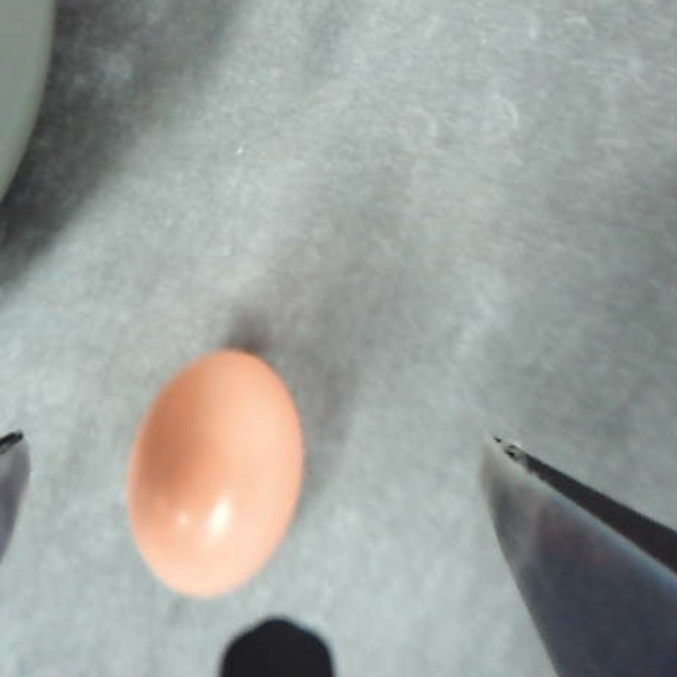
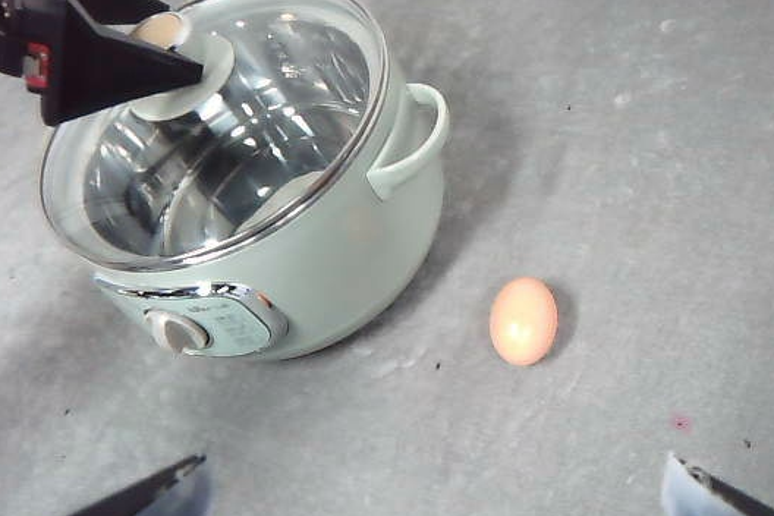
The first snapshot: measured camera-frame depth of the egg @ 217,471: 15.0 cm
